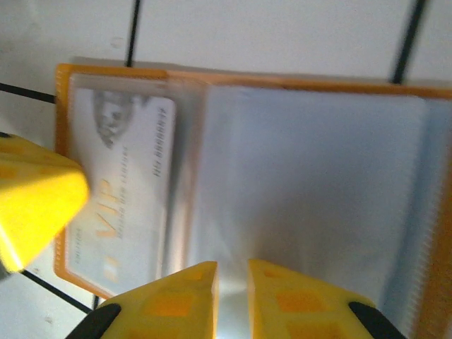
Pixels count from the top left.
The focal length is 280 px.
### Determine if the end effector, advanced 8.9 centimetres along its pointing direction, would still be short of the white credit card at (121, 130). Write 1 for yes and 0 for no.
0

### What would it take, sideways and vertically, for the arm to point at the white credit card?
left by 4.4 centimetres, then up by 3.8 centimetres

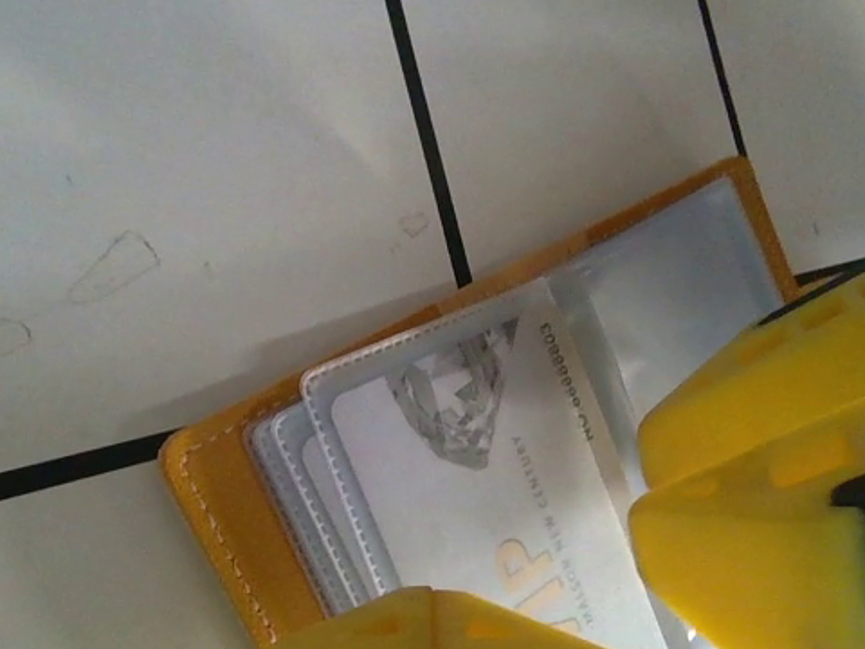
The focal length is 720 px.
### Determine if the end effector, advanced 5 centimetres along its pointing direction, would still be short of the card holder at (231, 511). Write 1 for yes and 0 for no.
0

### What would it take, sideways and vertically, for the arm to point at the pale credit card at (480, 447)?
right by 1.0 centimetres, then up by 0.2 centimetres

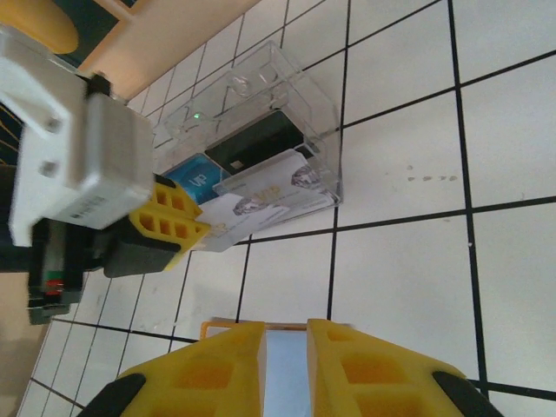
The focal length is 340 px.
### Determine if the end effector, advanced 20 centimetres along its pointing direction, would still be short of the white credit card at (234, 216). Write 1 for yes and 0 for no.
0

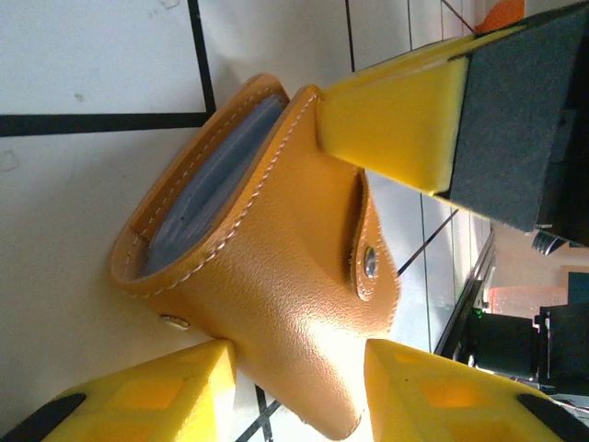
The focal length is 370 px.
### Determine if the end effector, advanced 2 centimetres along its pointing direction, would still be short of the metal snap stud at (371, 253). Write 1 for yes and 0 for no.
1

